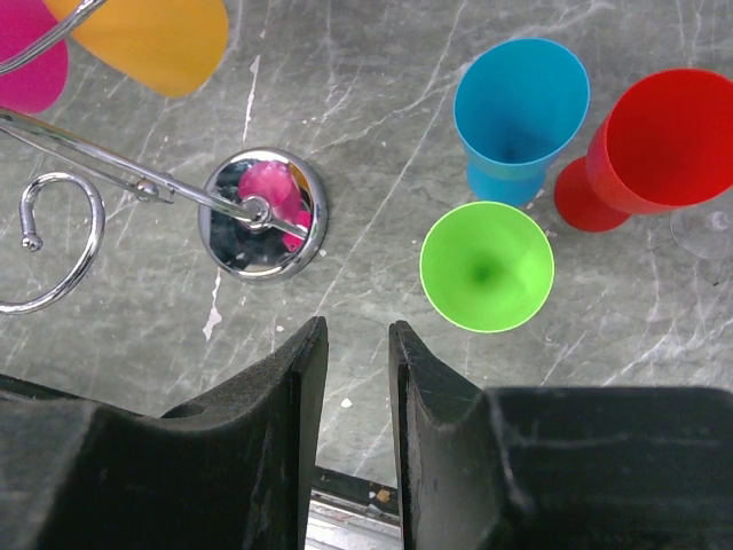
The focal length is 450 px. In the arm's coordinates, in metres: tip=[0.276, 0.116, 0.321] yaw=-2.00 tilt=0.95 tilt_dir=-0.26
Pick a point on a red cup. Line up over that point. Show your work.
Red cup: at (660, 154)
Spot straight below the gripper: (442, 304)
Gap right in the image ≈ 0.167 m
Gap up in the image ≈ 0.114 m
Image right, in the arm's axes = (cos(yaw), sin(yaw)) = (cos(-2.00), sin(-2.00)) = (-0.416, -0.909)
Image up, in the arm's axes = (-sin(yaw), cos(yaw)) = (0.909, -0.416)
Move = gap right · image right + gap up · image up = 0.167 · (-0.416, -0.909) + 0.114 · (0.909, -0.416) = (0.034, -0.199) m
Goal = tip + move = (0.276, 0.116) + (0.034, -0.199) = (0.310, -0.083) m
Distance to move = √(0.034² + (-0.199)²) = 0.202 m
Lined up already (within 0.02 m)? 0.202 ≥ 0.02, so no
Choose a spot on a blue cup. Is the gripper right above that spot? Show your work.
Blue cup: at (522, 96)
Spot straight below the gripper: (442, 304)
Gap right in the image ≈ 0.069 m
Gap up in the image ≈ 0.160 m
Image right, in the arm's axes = (cos(yaw), sin(yaw)) = (cos(-2.00), sin(-2.00)) = (-0.416, -0.909)
Image up, in the arm's axes = (-sin(yaw), cos(yaw)) = (0.909, -0.416)
Move = gap right · image right + gap up · image up = 0.069 · (-0.416, -0.909) + 0.160 · (0.909, -0.416) = (0.117, -0.129) m
Goal = tip + move = (0.276, 0.116) + (0.117, -0.129) = (0.393, -0.013) m
Distance to move = √(0.117² + (-0.129)²) = 0.174 m
Lined up (within 0.02 m)? 0.174 ≥ 0.02, so no
